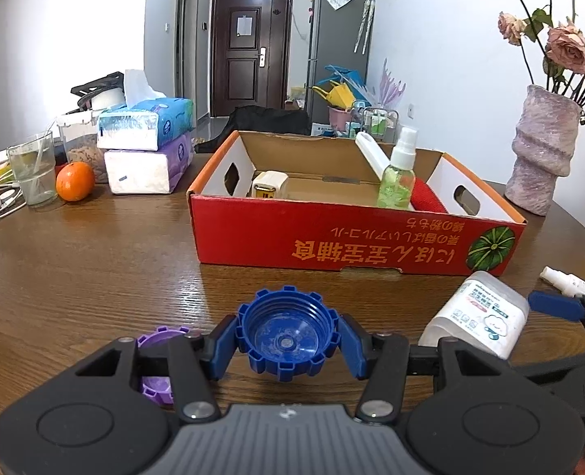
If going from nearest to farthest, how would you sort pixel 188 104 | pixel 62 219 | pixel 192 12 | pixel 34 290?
pixel 34 290
pixel 62 219
pixel 188 104
pixel 192 12

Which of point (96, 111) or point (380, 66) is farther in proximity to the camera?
point (380, 66)

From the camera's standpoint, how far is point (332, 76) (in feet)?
8.325

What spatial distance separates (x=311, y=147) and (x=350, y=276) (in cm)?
23.6

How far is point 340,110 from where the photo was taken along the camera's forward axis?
95.68 inches

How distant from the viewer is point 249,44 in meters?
3.881

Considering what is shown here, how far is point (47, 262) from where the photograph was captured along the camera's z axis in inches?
10.03

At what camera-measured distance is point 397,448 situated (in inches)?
1.78

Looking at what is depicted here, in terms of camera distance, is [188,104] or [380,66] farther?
[380,66]

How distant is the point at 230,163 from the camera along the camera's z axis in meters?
0.353

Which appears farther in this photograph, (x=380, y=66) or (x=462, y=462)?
(x=380, y=66)

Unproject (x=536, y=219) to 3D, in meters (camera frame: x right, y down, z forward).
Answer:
(0.462, -0.038, 0.439)

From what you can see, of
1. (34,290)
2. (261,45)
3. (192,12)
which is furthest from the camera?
(261,45)

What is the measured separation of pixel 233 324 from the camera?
0.444 feet

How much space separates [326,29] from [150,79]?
1.707m

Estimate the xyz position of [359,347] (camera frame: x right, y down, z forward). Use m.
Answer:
(0.025, 0.041, 0.107)

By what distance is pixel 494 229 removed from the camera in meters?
0.247

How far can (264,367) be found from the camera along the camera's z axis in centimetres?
13.2

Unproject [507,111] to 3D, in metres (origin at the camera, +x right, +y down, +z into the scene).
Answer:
(0.762, -0.454, 0.816)

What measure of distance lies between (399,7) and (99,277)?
2439mm

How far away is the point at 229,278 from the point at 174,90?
11.411 feet

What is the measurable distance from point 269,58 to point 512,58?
13.255ft

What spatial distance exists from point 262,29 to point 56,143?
4477 millimetres
